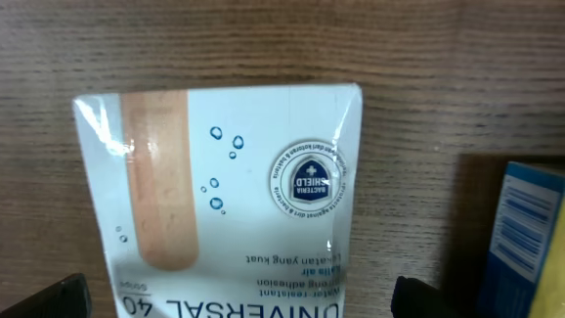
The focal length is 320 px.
(1) How far ahead of the fingertips, along the gripper's axis, is the white plaster box seen at (232, 196) (inches)? Leave out the unit.
Solution: 0.3
(2) In the image seen by the wrist camera, must the arm shift upward or downward to aim at the white plaster box seen at (232, 196)?
Solution: up
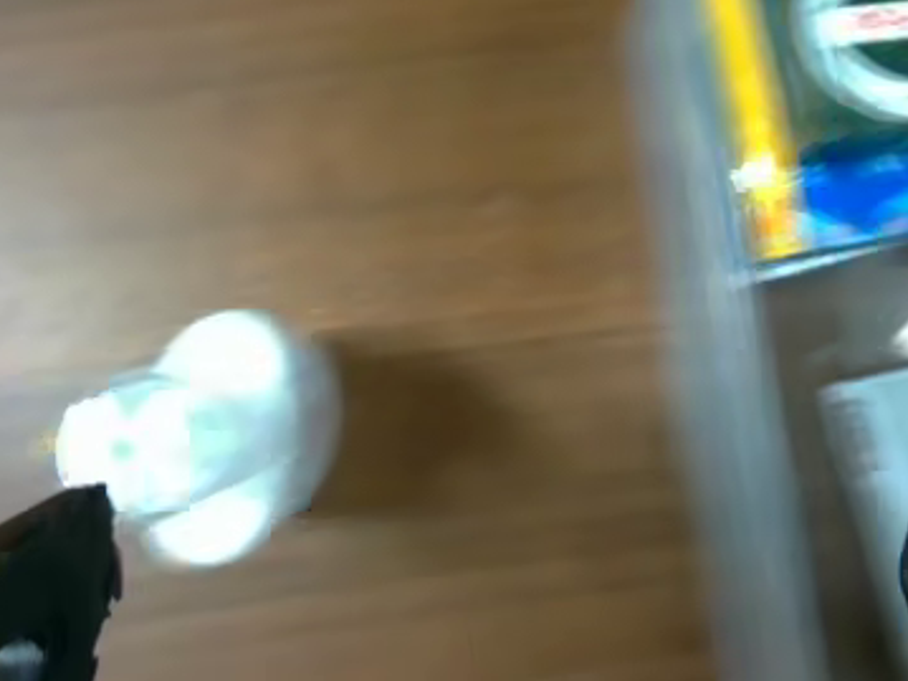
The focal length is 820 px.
(3) How far ahead of the fingertips, along the gripper's axis, is the container seen at (699, 365) (inches)? Leave out the unit.
Solution: 7.1
